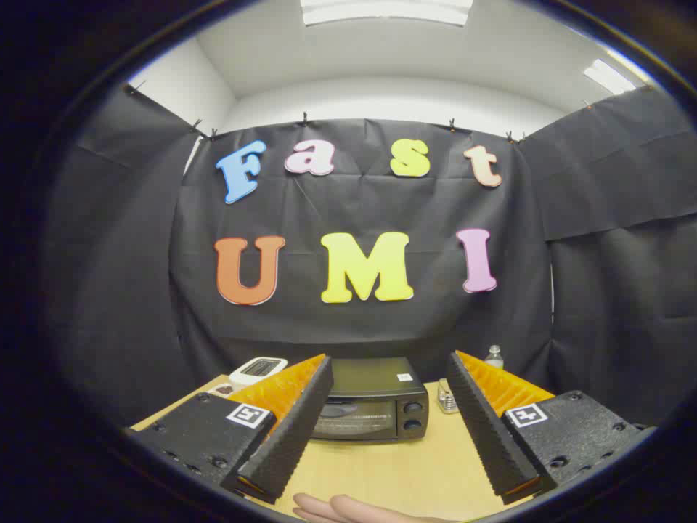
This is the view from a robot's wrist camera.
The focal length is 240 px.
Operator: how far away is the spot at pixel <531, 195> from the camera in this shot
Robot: 95.9 centimeters
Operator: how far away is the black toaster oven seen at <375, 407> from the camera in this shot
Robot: 36.5 centimeters
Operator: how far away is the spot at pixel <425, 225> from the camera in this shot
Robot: 96.3 centimeters
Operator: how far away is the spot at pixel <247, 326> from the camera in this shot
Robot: 84.7 centimeters
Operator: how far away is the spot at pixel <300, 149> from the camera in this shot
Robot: 108.6 centimeters
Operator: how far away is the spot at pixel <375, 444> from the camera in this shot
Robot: 37.5 centimeters
